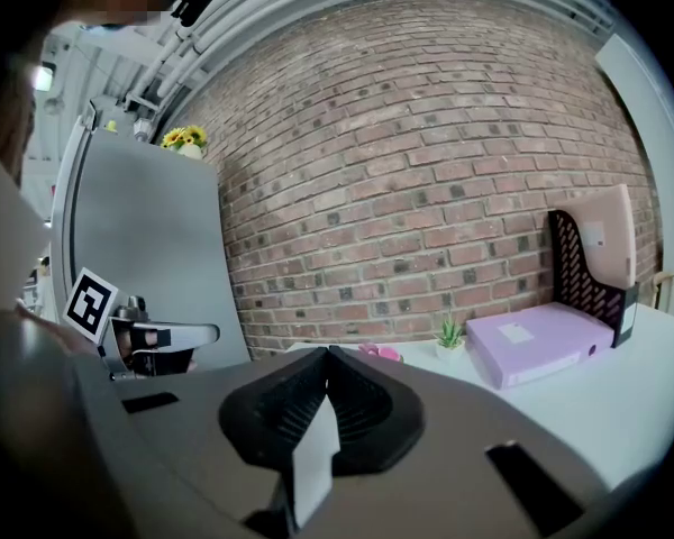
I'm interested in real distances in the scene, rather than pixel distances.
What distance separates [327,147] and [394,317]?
22.72 inches

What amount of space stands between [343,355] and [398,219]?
1.427 feet

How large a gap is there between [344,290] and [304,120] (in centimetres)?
62.1

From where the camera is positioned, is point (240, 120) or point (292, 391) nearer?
point (292, 391)

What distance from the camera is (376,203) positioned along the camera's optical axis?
1.510 feet

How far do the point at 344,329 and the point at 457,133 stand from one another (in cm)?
71.1

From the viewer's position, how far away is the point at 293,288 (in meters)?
0.58

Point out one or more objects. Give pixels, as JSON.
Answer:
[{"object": "flowers", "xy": [379, 353]}]

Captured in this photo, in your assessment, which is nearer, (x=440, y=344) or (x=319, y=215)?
(x=440, y=344)

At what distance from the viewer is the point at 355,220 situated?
486mm

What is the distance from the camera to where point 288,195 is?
543 mm

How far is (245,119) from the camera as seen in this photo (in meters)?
0.57

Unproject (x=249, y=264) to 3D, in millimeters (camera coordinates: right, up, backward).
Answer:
(-348, 19, -632)

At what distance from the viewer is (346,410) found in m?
0.08

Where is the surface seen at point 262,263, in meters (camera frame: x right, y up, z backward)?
(-0.284, 0.023, -0.611)

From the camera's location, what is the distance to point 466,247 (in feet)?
1.32

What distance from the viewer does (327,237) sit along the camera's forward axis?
0.52 m

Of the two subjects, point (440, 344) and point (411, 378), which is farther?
point (440, 344)
